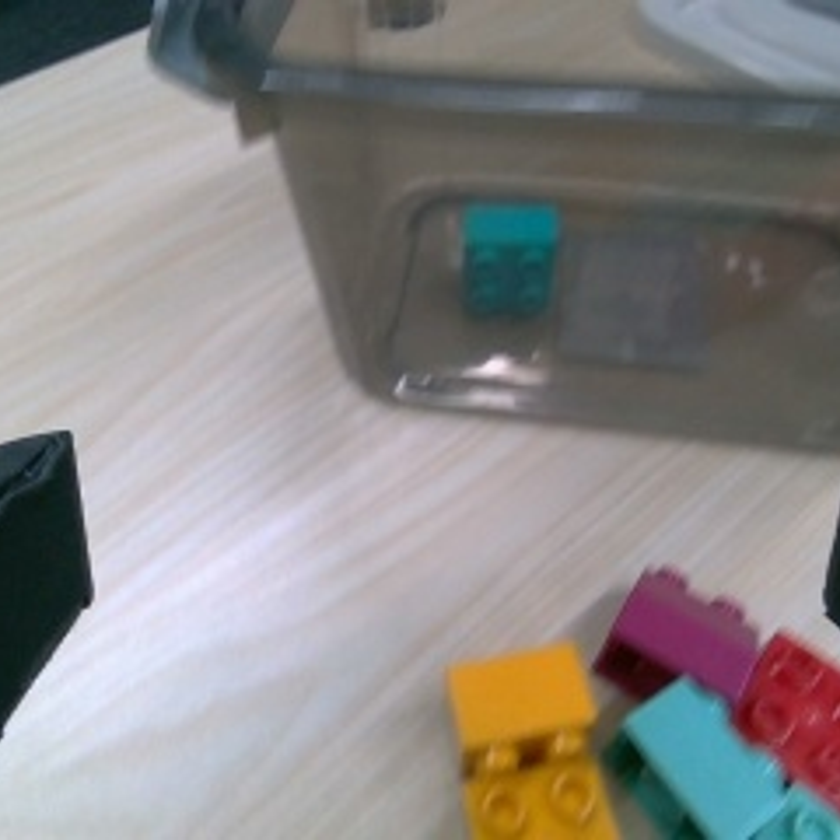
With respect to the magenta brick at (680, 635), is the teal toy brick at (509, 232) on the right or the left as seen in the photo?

left

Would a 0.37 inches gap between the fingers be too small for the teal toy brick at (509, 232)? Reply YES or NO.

YES.

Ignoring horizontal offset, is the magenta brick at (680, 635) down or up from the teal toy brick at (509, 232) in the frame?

down

